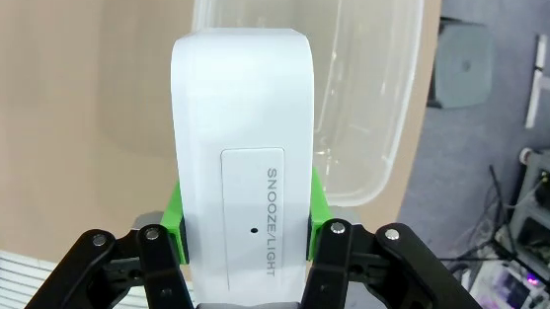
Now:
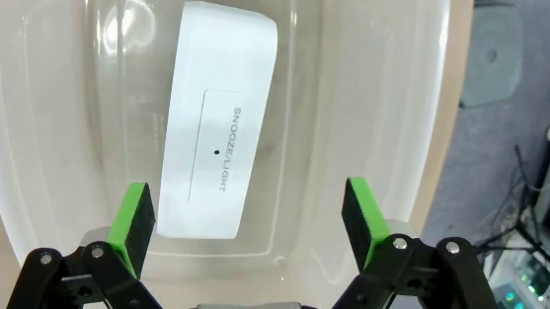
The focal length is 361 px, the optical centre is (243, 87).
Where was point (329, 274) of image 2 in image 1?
[367, 128]
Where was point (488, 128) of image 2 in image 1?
[464, 147]
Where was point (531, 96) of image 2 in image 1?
[504, 119]
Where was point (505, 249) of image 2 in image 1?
[481, 266]
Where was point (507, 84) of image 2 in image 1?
[479, 91]
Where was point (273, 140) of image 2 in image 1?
[328, 41]
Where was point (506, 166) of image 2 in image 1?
[481, 184]
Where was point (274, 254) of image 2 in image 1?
[322, 131]
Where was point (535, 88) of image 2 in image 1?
[508, 112]
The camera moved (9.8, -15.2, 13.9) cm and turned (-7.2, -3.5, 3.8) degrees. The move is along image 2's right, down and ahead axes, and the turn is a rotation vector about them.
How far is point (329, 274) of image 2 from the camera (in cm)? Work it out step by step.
Same point in image 1: (367, 128)
Lens distortion: too large to triangulate
Estimated depth: about 23.8 cm
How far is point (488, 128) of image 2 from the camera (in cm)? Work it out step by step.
Same point in image 1: (464, 147)
Lens distortion: too large to triangulate
Estimated depth: about 132.1 cm
